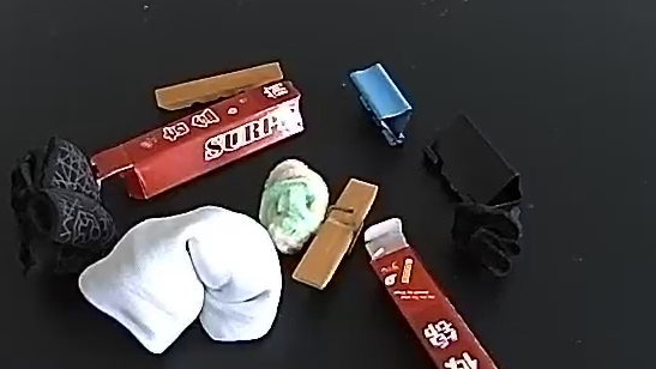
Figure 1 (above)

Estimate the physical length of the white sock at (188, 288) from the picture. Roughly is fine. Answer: 69 millimetres
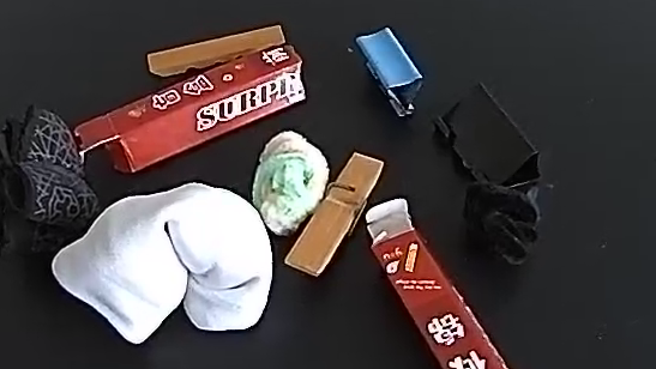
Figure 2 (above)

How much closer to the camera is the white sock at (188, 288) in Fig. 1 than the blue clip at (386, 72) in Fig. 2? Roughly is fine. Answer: 44 millimetres
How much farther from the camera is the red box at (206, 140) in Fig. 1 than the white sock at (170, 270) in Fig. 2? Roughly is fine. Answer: 91 millimetres
